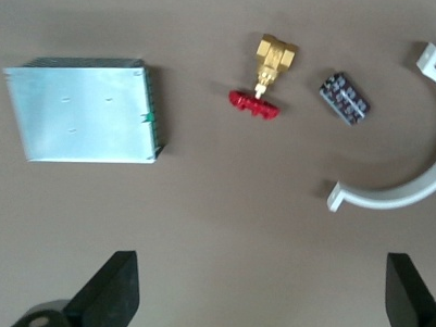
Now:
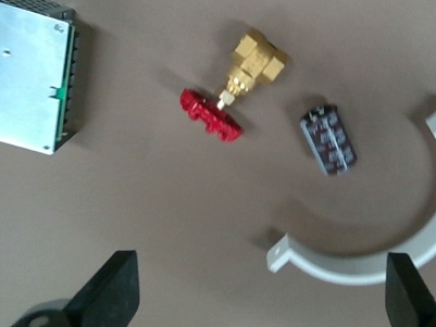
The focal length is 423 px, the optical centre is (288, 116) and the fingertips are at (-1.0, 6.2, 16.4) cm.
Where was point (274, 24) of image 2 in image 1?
[280, 26]
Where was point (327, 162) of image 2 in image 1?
[347, 115]
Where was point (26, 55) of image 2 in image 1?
[121, 98]
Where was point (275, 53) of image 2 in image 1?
[286, 47]
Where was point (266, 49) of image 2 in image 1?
[279, 46]
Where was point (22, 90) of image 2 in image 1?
[124, 123]
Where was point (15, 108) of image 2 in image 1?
[122, 136]
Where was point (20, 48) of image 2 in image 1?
[115, 94]
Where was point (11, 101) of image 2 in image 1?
[119, 132]
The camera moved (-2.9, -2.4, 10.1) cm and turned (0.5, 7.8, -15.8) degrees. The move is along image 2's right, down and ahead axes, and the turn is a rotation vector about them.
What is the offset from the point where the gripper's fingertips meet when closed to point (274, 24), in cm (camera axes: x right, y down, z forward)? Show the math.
Same point in image 1: (280, 26)
Lens distortion: small
With the camera's turn undone = (280, 26) rotated by (-0.5, -7.8, 15.8) degrees = (247, 22)
Disparity in x = 247 − 274 = -27 px
Pixels from centre = 247 − 288 = -41 px
Depth = (focal length × move right − pixels from centre × move ahead) ÷ disparity = (423 × (-2.9) − (-41) × 10.1) ÷ (-27) = (-1226.7 − (-414.1)) ÷ (-27) = -812.6 ÷ (-27) = 30.1 cm
Right of the camera = (x − centre x) × depth ÷ focal length = (274 − 288) × 30.1 ÷ 423 = -1.0 cm
Down from the camera = (y − centre y) × depth ÷ focal length = (24 − 116) × 30.1 ÷ 423 = -6.5 cm
From the fingertips = (right, down, depth) − fingertips = (-1.0, -6.5, 30.1) − (-1.0, 6.2, 16.4) = (0.0, -12.7, 13.7) cm
Would the fingertips close on that exact spot? no
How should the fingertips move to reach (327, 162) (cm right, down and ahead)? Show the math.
Same point in image 1: (347, 115)
Lens distortion: small
With the camera's turn undone = (347, 115) rotated by (-0.5, -7.8, 15.8) degrees = (287, 127)
Disparity in x = 287 − 327 = -40 px
Pixels from centre = 287 − 288 = -1 px
Depth = (focal length × move right − pixels from centre × move ahead) ÷ disparity = (423 × (-2.9) − (-1) × 10.1) ÷ (-40) = (-1226.7 − (-10.1)) ÷ (-40) = -1216.6 ÷ (-40) = 30.4 cm
Right of the camera = (x − centre x) × depth ÷ focal length = (327 − 288) × 30.4 ÷ 423 = 2.8 cm
Down from the camera = (y − centre y) × depth ÷ focal length = (162 − 116) × 30.4 ÷ 423 = 3.3 cm
From the fingertips = (right, down, depth) − fingertips = (2.8, 3.3, 30.4) − (-1.0, 6.2, 16.4) = (3.8, -2.9, 14.0) cm
Would the fingertips close on that exact spot? no
